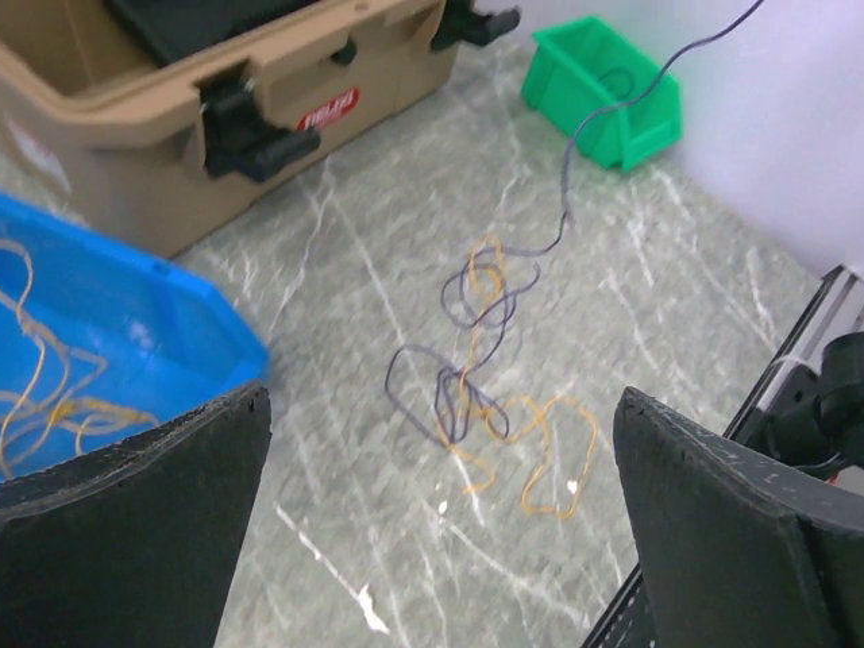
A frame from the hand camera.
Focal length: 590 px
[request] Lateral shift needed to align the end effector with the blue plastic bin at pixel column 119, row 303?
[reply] Approximately 22.6 centimetres left.
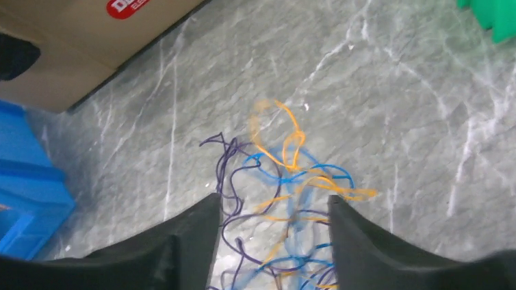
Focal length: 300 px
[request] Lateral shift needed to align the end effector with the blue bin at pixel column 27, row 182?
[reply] Approximately 27.8 centimetres left.
